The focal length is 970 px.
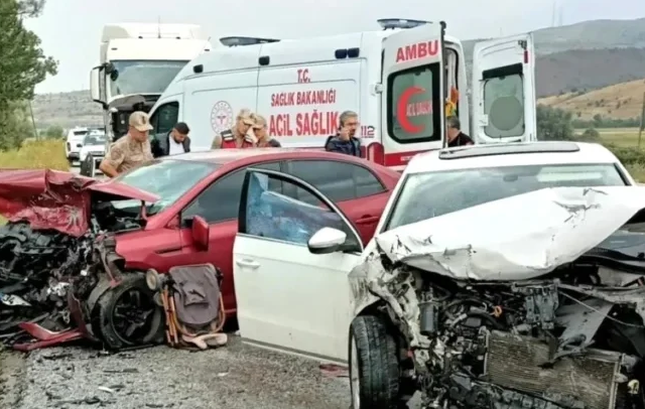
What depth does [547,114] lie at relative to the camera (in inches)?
1186

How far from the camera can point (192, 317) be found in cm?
768

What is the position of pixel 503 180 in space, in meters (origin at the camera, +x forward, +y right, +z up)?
(6.12, 1.13, 0.15)

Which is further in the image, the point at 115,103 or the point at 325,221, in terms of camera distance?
the point at 115,103

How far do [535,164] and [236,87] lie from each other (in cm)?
900

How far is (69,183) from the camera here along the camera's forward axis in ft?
25.8

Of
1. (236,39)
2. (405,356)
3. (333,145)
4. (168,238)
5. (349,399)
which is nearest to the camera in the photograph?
(405,356)

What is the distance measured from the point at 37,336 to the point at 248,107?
7282mm

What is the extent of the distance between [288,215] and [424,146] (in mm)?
5801

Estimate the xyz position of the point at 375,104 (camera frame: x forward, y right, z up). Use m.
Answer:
(12.45, 0.67, 1.28)

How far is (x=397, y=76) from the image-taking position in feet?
40.0

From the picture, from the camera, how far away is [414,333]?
481cm

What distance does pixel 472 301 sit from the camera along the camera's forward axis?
4658 millimetres

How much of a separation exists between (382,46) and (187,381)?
6832mm

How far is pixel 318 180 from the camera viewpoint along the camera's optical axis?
29.1ft

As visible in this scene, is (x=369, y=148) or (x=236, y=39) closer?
(x=369, y=148)

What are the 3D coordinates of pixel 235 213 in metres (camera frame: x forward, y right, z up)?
(8.41, -0.76, -0.07)

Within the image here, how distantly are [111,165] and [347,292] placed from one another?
6002 mm

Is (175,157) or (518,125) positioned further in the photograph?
(518,125)

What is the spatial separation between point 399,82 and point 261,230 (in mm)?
6058

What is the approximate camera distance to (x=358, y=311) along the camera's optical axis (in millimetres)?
5430

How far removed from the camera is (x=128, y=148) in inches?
435

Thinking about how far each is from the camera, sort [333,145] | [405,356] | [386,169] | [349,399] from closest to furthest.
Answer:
[405,356]
[349,399]
[386,169]
[333,145]
